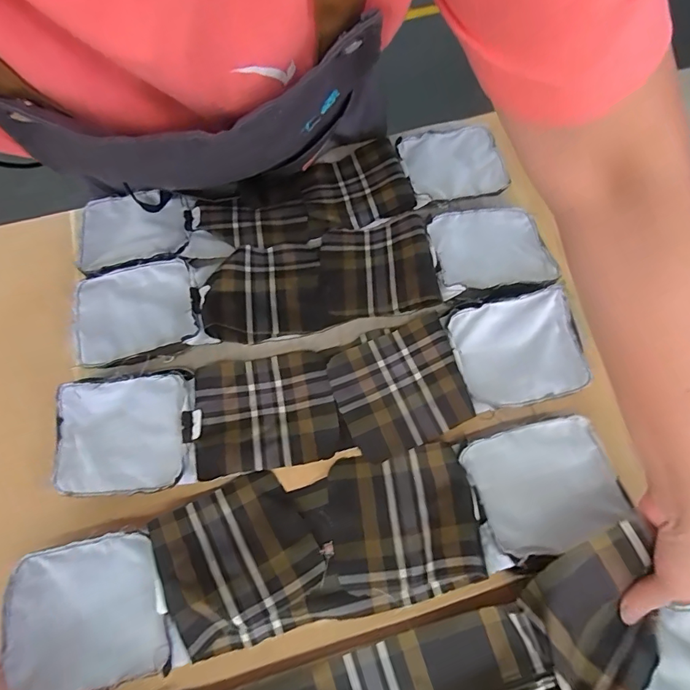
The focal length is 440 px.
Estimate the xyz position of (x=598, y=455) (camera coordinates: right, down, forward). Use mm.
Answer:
(235, 102, 410)

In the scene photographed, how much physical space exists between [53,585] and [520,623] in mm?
385

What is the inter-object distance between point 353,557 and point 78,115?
14.85 inches

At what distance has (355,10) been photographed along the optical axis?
0.215 metres

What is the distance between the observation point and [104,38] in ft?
0.652

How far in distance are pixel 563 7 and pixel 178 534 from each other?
0.437 metres

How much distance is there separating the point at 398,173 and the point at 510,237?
16.7 centimetres

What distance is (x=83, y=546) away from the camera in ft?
1.260

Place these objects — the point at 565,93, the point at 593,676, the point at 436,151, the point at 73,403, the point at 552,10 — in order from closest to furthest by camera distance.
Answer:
1. the point at 552,10
2. the point at 565,93
3. the point at 593,676
4. the point at 73,403
5. the point at 436,151

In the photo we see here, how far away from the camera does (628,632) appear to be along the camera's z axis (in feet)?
1.141

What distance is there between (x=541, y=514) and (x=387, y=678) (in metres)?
0.183

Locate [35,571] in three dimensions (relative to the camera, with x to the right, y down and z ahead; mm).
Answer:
(-266, 195, 381)

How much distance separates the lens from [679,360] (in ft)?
0.906

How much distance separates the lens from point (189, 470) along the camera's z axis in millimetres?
418

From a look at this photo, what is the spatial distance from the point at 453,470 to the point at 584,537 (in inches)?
4.57

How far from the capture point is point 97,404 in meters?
0.450

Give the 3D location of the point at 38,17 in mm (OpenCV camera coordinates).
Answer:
(-139, -149, 201)

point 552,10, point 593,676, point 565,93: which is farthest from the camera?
point 593,676

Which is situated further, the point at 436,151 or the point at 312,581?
the point at 436,151

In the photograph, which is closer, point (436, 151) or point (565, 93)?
point (565, 93)

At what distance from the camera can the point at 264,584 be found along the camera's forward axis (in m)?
0.373

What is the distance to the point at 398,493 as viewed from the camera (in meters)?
0.414

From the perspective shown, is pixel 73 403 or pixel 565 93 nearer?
pixel 565 93
